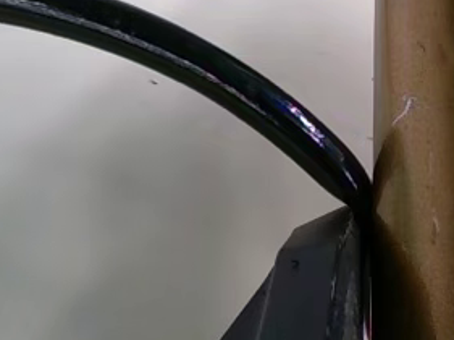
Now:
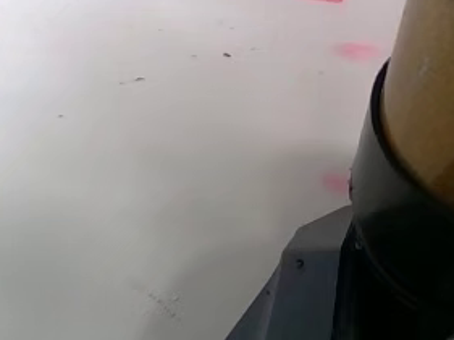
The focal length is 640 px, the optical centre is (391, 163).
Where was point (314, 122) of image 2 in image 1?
hidden
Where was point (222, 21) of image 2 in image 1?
hidden
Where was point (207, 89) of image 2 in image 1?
hidden
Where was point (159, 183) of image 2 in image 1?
out of view
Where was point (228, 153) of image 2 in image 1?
out of view
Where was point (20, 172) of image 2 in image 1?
out of view
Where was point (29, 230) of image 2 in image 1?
out of view
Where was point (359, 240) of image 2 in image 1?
on the gripper
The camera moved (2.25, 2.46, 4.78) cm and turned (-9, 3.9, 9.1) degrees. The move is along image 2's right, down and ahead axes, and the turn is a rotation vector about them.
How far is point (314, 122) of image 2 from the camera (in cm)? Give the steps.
Same point in image 1: hidden, so can't triangulate
Depth ≈ 12.2 cm
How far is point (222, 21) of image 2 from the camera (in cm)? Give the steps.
Same point in image 1: hidden, so can't triangulate
Depth ≈ 14.0 cm
